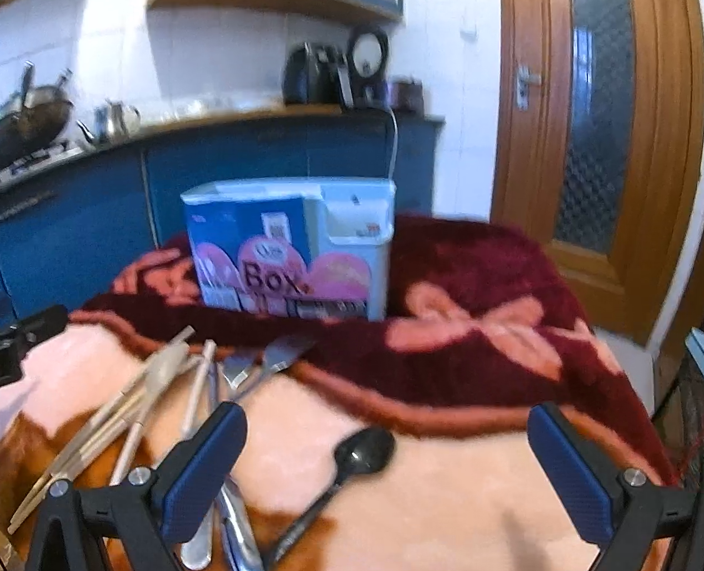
**farther from camera: point (559, 121) than the black spoon? Write 1 for yes and 0 for no.**
1

